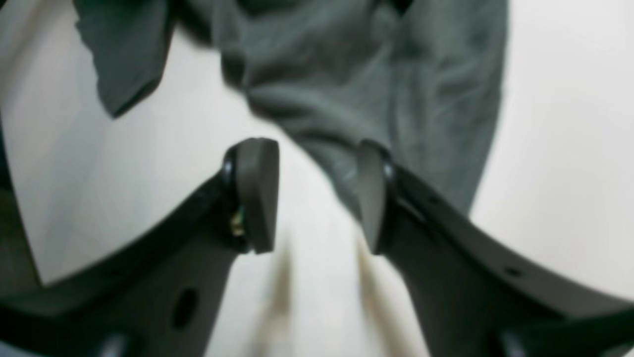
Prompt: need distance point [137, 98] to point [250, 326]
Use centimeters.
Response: About 19.7 centimeters

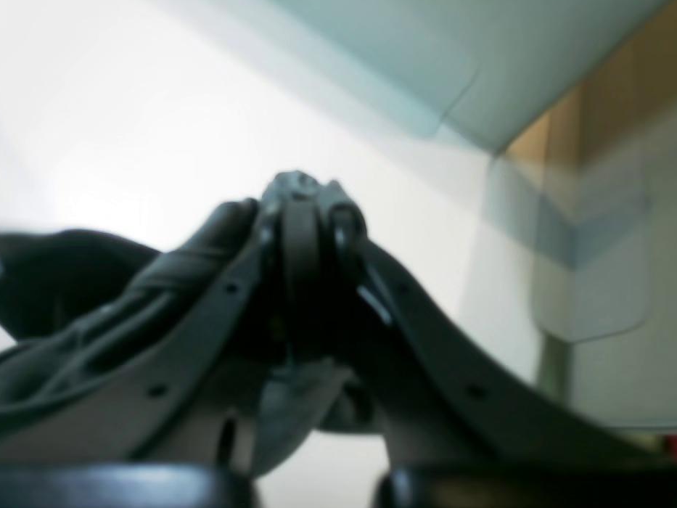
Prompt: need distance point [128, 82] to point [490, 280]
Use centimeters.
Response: About 48.5 centimeters

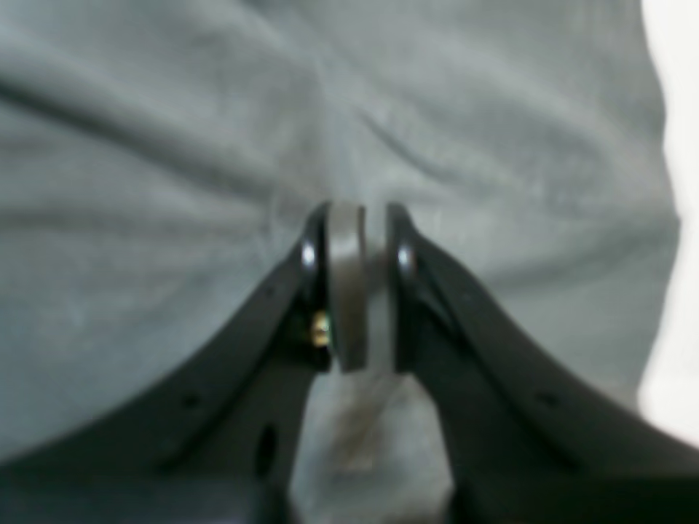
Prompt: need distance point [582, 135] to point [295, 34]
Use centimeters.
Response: About 11.2 centimeters

